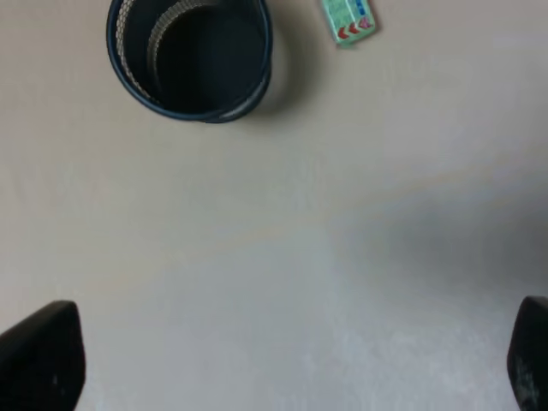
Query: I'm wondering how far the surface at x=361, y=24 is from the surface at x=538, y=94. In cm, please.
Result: They're about 13.8 centimetres apart.
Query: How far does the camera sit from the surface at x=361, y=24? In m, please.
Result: Around 0.352 metres.
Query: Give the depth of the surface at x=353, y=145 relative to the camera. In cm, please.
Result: 38.1 centimetres.
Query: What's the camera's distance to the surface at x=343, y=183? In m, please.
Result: Approximately 0.385 metres.
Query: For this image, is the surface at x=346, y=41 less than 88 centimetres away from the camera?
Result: Yes
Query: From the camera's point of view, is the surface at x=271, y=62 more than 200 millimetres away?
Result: Yes
